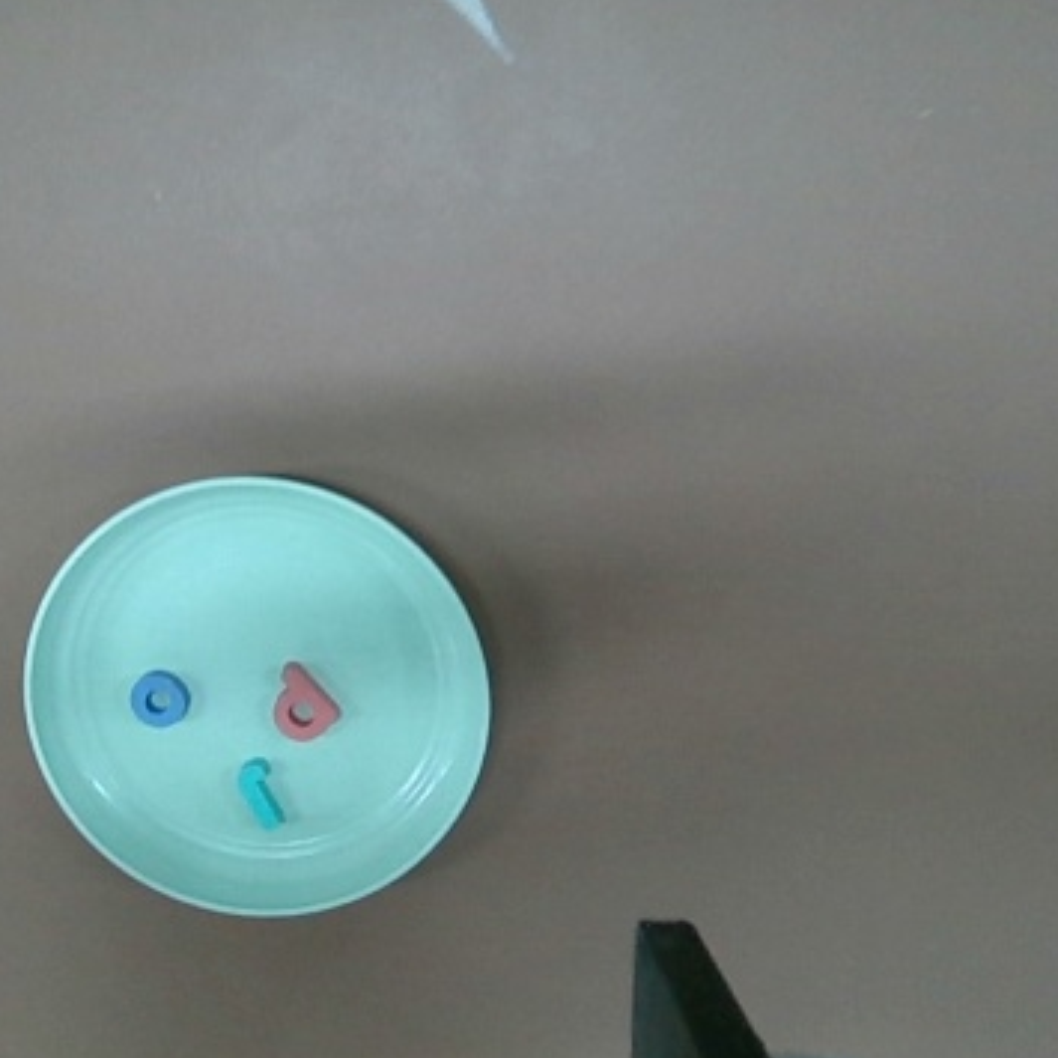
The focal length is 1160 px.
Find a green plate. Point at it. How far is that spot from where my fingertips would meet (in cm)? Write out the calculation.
Where the fingertips would meet: pixel (297, 947), depth: about 16.4 cm
Green plate: pixel (219, 585), depth: about 49.6 cm
Forward = object depth - fingertip depth = 49.6 - 16.4 = 33.2 cm
Right of the fingertips: about -5.4 cm
Down from the fingertips: about -3.0 cm
Straight-line distance = sqrt(forward^2 + right^2 + down^2) = sqrt(33.2^2 + (-5.4)^2 + (-3.0)^2) = 33.8 cm
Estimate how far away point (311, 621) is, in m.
0.497
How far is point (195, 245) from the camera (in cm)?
46.9
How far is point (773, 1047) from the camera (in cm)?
53.4
